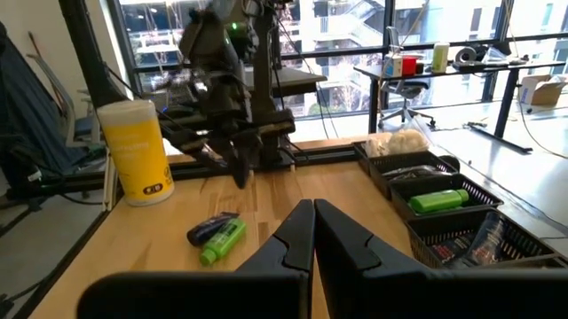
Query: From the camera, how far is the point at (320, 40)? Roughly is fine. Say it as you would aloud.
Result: Three hundred fifty-one centimetres.
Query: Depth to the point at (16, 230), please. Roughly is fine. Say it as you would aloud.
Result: One hundred ninety-nine centimetres.
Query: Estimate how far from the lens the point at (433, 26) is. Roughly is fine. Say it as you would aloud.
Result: Three hundred fifty-two centimetres.
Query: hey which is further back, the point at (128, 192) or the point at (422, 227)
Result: The point at (128, 192).
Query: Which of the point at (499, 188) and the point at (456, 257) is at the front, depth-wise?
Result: The point at (456, 257).
